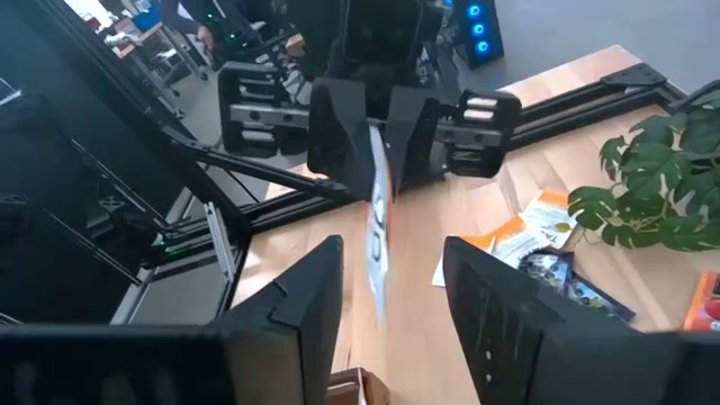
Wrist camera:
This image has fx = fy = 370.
I need to know: is the surface at x=673, y=350 over 2 centimetres from the camera? True or false? Answer: true
Calculate the distance from the surface at x=632, y=26 to the surface at x=62, y=154. (Unit: centimeters) Answer: 328.8 centimetres
The surface at x=583, y=127 closer than the surface at x=62, y=154? True or false? Answer: true
